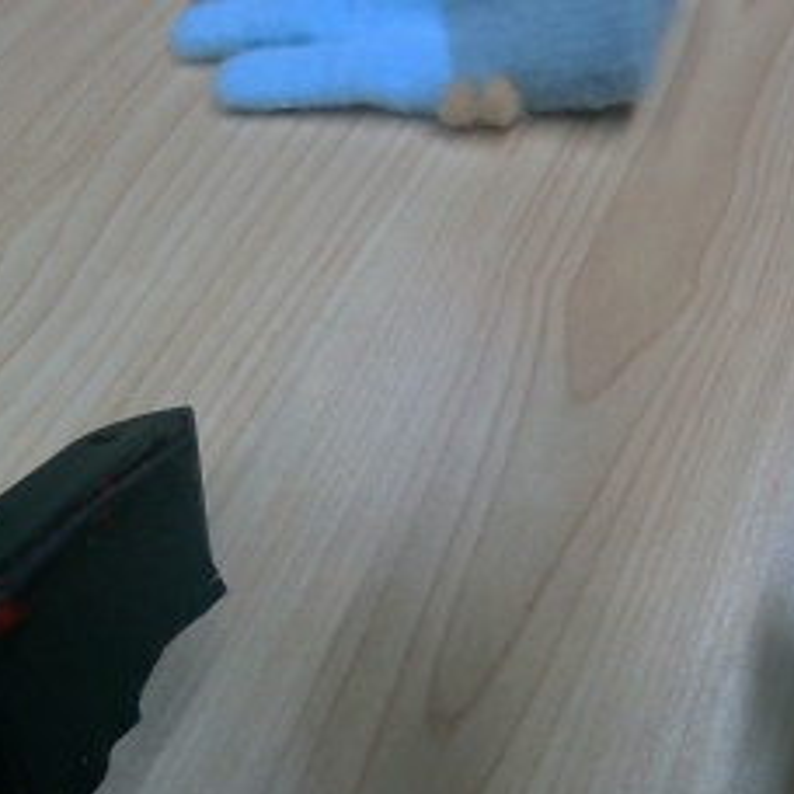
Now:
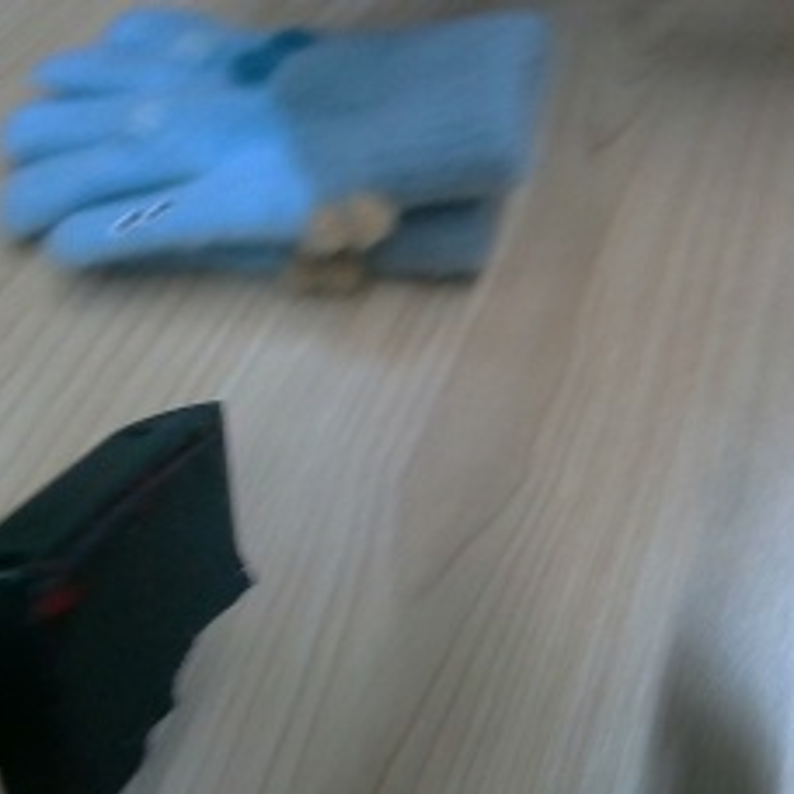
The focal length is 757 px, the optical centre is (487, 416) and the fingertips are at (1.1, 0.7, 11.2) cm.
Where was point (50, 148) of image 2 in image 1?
[219, 1]
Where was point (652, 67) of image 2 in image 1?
out of view
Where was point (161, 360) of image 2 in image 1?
[326, 190]
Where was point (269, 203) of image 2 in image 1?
[413, 72]
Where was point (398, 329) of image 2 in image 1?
[554, 169]
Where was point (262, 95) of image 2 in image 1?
out of view
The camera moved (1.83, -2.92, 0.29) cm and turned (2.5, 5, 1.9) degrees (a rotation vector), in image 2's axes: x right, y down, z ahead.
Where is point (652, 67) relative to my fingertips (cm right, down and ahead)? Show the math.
Match in image 1: out of view, so can't triangulate
Estimated depth ≈ 21.7 cm
Right of the camera = (x - centre x) × depth / focal length = (652 - 487) × 21.7 / 757 = 4.7 cm
Down from the camera = (y - centre y) × depth / focal length = (67 - 416) × 21.7 / 757 = -10.0 cm
From the fingertips = (right, down, depth) - fingertips = (4.7, -10.0, 21.7) - (1.1, 0.7, 11.2) = (3.6, -10.7, 10.5) cm
Would the fingertips close on that exact spot? no
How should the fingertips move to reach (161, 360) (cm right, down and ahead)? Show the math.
Match in image 1: (326, 190)
Lens distortion: small
Without the rotation = (326, 190) rotated by (-2.5, -5, -1.9) degrees = (251, 227)
Parallax in y = 227 - 360 = -133 px
Pixels from centre = 227 - 416 = -189 px
Depth = (focal length × move down - pixels from centre × move ahead) / parallax = (757 × (-2.92) - (-189) × 0.29) / (-133) = (-2210.44 - (-54.81)) / (-133) = -2155.63 / (-133) = 16.2 cm
Right of the camera = (x - centre x) × depth / focal length = (161 - 487) × 16.2 / 757 = -7.0 cm
Down from the camera = (y - centre y) × depth / focal length = (360 - 416) × 16.2 / 757 = -1.2 cm
From the fingertips = (right, down, depth) - fingertips = (-7.0, -1.2, 16.2) - (1.1, 0.7, 11.2) = (-8.1, -1.9, 5.0) cm
Would the fingertips close on that exact spot? no
